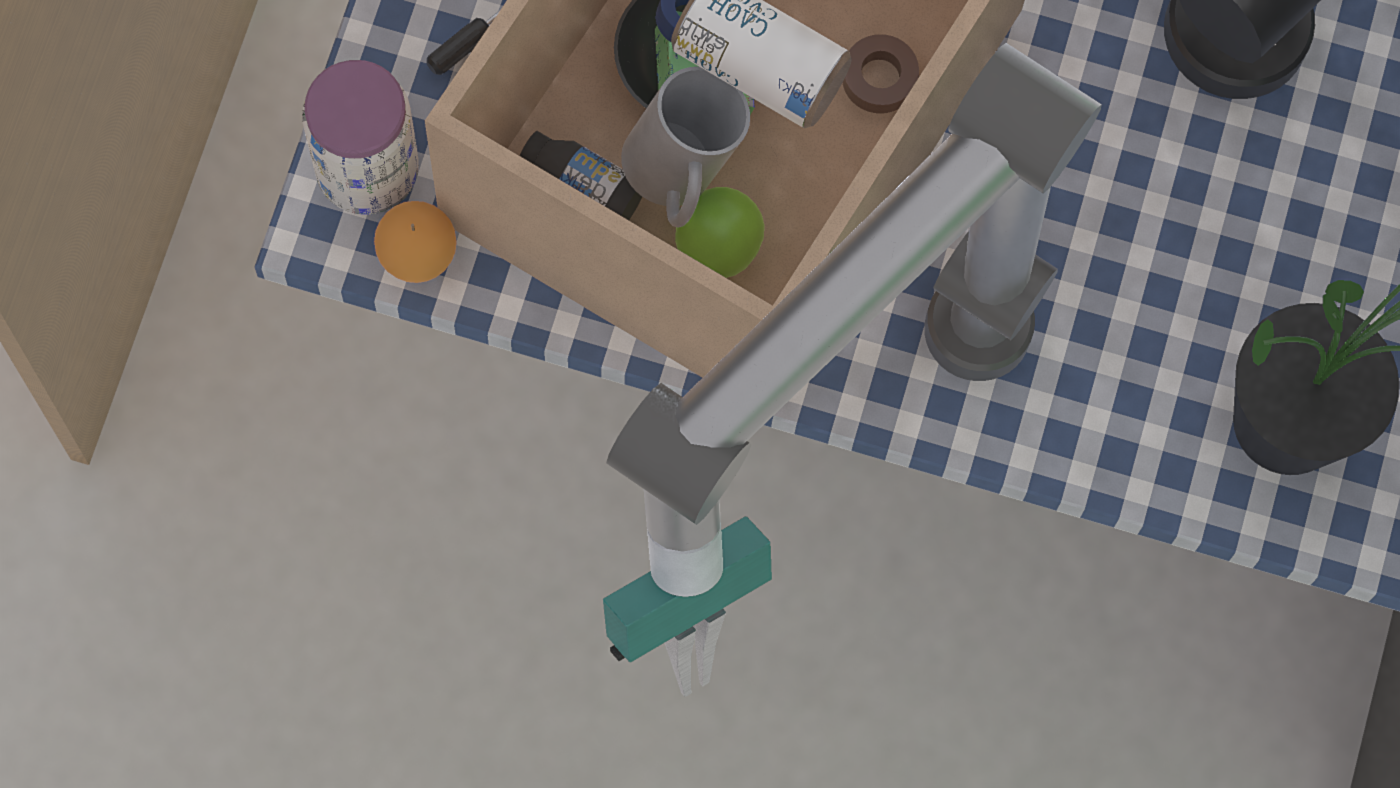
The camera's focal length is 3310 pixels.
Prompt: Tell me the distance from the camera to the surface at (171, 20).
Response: Approximately 3.23 metres.

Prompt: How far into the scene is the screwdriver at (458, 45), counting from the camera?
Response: Around 2.63 metres.

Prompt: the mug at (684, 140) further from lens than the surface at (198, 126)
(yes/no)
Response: No

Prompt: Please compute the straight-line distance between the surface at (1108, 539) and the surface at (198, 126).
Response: My estimate is 1.04 metres.

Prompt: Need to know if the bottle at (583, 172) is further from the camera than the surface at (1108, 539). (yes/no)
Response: No

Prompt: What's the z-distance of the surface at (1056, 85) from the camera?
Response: 1.98 metres or so.

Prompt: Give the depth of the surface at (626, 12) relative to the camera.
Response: Estimated at 2.62 metres.

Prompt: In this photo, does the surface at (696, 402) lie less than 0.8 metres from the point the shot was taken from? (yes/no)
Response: No

